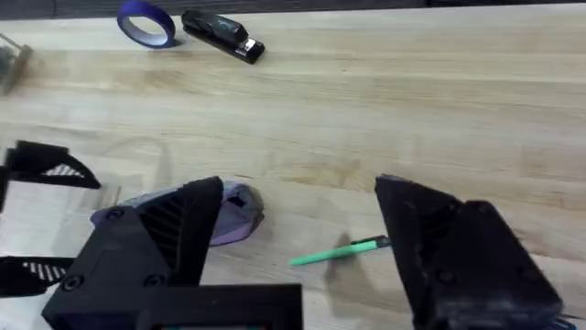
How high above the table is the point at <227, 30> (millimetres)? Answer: 56 mm
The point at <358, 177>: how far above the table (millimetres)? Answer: 0 mm
